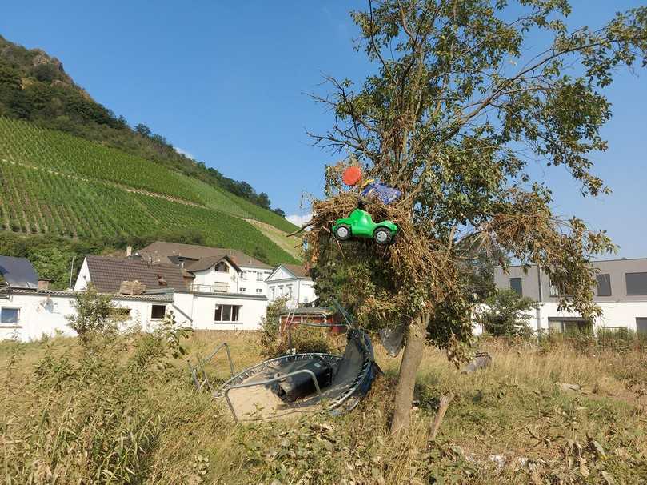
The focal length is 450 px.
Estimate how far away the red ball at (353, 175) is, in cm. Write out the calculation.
Opposite edges: (352, 165), (352, 186)
Actual size ≈ 30.1 cm
Apparent size = 186 - 165 = 21 px
Depth = focal length · actual size / apparent size = 450 · 30.1 / 21 = 645.0 cm
